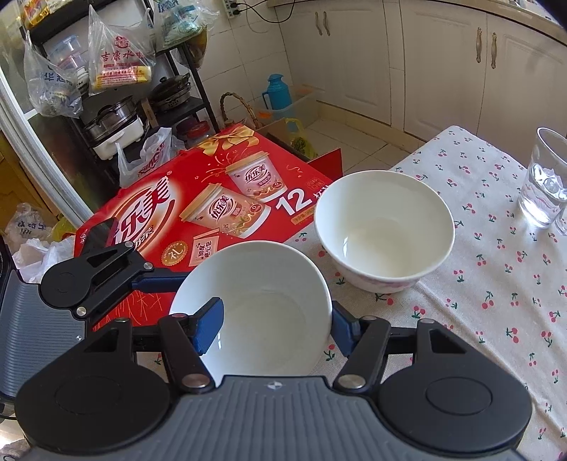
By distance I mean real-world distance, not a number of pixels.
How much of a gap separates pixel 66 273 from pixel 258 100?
1558 mm

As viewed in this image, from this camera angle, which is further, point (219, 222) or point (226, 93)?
point (226, 93)

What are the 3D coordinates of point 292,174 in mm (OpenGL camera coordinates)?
(24, 99, -367)

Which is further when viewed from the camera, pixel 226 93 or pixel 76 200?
pixel 226 93

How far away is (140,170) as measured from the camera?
862 mm

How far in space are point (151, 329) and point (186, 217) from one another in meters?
0.299

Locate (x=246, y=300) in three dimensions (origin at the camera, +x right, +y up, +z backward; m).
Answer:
(-0.019, -0.038, -0.175)

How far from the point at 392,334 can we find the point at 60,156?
1.271 metres

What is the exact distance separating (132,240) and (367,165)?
3.692 ft

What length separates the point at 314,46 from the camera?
1.167 metres

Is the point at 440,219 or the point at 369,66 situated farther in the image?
the point at 369,66

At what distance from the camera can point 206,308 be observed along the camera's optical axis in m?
0.118

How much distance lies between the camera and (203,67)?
1196mm

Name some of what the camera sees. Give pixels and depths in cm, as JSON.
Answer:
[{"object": "red carton", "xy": [198, 206], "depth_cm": 37.4}]

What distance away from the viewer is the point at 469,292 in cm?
18.2

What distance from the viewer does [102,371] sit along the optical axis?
5.2 centimetres

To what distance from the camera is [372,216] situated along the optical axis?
0.231 m

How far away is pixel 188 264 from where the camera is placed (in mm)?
306
